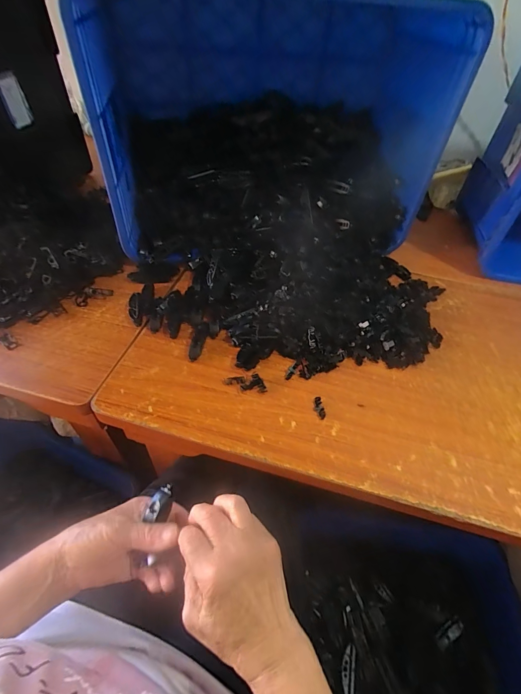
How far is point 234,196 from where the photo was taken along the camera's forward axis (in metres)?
0.695

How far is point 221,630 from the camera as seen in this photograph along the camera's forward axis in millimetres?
265

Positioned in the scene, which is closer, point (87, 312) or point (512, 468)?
point (512, 468)

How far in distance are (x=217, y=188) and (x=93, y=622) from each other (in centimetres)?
71.0

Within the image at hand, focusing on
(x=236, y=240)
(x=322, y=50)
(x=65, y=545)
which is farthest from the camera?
(x=322, y=50)

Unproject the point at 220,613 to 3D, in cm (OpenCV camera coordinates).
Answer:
(-3.1, 20.9, 26.5)

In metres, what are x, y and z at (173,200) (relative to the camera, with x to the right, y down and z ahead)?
(-0.180, -0.303, 0.701)

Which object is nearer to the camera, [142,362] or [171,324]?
[142,362]

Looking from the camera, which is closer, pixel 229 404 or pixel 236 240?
pixel 229 404

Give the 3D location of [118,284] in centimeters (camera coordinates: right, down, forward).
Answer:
(-26.4, -11.7, 62.9)

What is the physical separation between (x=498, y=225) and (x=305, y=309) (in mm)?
475

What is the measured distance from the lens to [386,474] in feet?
1.395

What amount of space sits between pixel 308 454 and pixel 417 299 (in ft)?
1.228

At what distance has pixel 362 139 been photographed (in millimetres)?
711

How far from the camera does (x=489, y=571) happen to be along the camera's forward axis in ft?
2.057

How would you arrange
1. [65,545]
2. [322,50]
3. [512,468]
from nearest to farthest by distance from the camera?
[65,545]
[512,468]
[322,50]

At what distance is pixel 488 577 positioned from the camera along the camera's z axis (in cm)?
62.5

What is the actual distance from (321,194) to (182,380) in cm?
50.1

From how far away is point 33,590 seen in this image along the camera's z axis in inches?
12.78

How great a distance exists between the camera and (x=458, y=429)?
0.478 m

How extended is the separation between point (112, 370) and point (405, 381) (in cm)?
44.8

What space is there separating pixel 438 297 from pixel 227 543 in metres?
0.613

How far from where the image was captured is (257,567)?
281 millimetres
